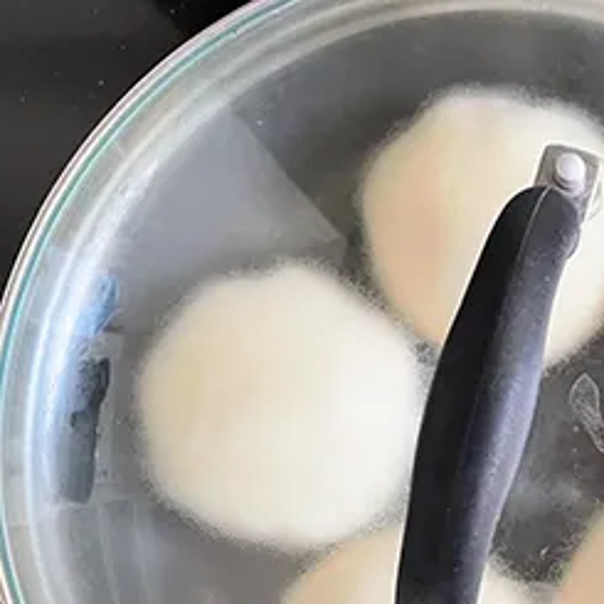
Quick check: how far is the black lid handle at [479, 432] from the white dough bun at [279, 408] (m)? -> 0.101
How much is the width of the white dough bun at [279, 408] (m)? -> 0.079
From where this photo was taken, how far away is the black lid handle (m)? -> 0.665
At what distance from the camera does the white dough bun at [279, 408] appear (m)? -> 0.746
